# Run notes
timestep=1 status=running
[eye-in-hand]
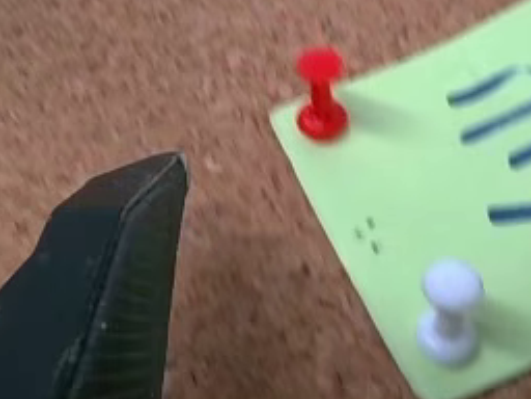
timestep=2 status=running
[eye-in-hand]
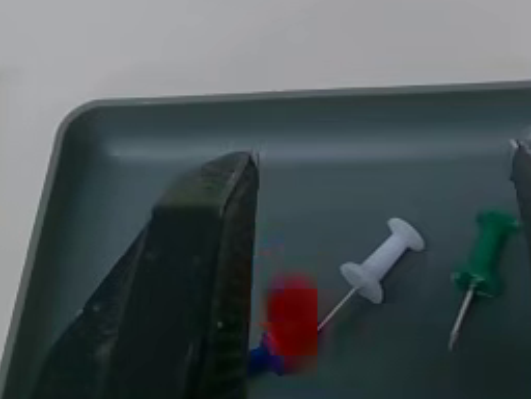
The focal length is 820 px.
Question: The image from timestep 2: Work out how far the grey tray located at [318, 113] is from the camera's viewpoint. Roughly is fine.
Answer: 161 millimetres.

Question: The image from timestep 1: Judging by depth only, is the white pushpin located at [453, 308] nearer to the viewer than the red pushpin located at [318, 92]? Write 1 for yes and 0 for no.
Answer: 1

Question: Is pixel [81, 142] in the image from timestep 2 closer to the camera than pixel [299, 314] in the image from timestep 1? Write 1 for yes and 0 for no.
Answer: 0

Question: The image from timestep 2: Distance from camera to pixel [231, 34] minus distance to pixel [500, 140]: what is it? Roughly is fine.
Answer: 25 millimetres.

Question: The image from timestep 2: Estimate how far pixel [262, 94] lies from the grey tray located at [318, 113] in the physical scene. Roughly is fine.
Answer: 12 millimetres.

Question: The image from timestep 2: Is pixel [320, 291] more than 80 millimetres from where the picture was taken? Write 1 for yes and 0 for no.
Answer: 1

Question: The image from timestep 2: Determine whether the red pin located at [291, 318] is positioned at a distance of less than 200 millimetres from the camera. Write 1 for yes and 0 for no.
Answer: 1

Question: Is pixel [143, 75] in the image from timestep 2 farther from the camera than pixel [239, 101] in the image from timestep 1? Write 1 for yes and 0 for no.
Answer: 1

